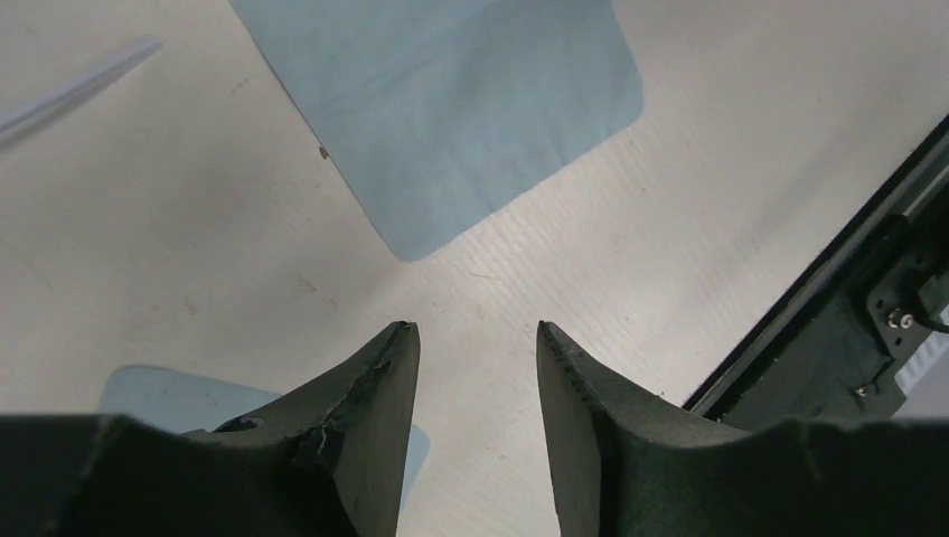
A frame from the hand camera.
Operator: How far does the arm still need to advance before the fingertips are even with the light blue cloth at <459, 94>? Measure in metres. Use a full sentence.
Robot: To be level with the light blue cloth at <459, 94>, the gripper must still advance 0.104 m.
Operator: How far sideways must you move the gripper to be aligned with the light blue cloth at <459, 94>? Measure in metres. Use a full sentence.
Robot: Measured sideways from the fingers, the position of the light blue cloth at <459, 94> is 0.008 m left.
